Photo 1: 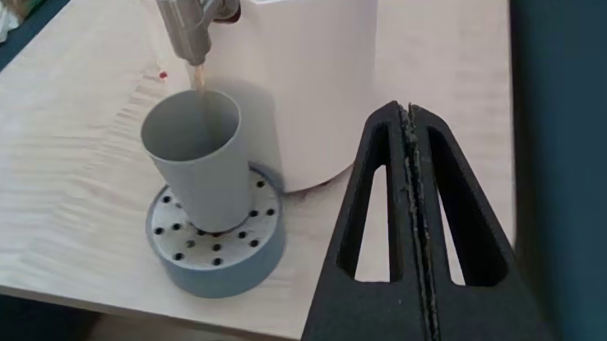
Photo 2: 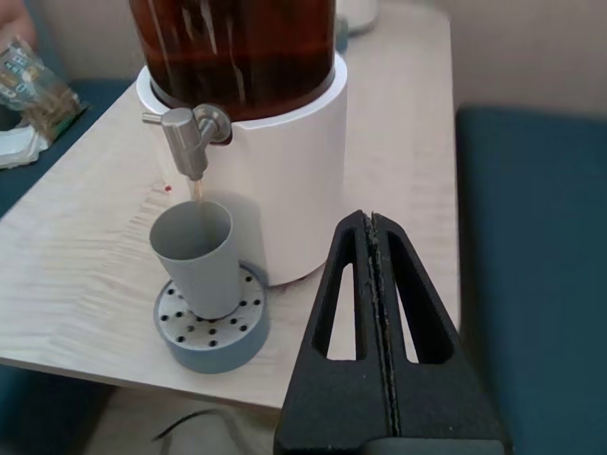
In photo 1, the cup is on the left.
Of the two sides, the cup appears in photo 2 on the left.
